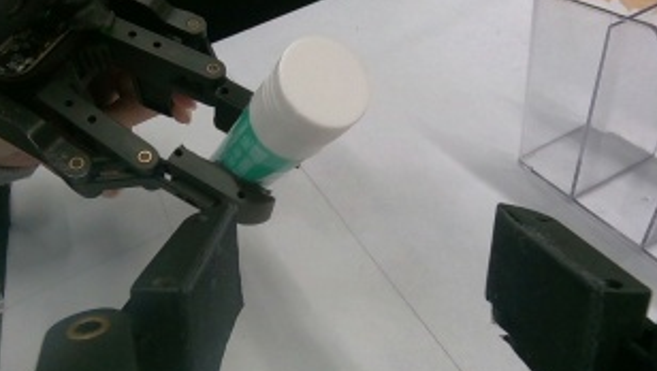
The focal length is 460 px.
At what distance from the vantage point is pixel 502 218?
0.312 feet

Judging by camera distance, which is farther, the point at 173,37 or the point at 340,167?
the point at 340,167

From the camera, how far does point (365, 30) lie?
1.423 ft

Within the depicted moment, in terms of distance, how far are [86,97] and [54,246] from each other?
169 millimetres

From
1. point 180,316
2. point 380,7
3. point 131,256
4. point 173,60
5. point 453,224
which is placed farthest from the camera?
point 380,7

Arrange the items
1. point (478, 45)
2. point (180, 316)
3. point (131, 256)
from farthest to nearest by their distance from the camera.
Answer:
point (478, 45) → point (131, 256) → point (180, 316)

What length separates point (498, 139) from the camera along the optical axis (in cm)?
29.0

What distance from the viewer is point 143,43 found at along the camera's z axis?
0.183 meters

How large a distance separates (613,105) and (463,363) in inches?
4.86

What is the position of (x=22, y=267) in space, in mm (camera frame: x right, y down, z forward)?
(-196, 53, 289)

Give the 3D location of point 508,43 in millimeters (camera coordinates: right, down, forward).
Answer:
(141, -111, 372)

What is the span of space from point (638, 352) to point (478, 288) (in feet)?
0.499

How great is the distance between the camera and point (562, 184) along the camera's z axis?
248 millimetres

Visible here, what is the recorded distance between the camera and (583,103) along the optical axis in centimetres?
20.9

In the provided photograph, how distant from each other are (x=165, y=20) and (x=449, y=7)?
0.317 metres

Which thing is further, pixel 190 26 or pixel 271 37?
pixel 271 37

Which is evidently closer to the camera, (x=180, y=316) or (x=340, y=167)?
(x=180, y=316)

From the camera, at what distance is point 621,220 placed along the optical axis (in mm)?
226

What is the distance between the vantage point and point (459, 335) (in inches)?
7.86

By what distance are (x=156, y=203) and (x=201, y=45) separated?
145 mm

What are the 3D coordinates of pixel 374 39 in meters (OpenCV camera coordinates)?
(0.040, -0.129, 0.419)

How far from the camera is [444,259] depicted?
232mm
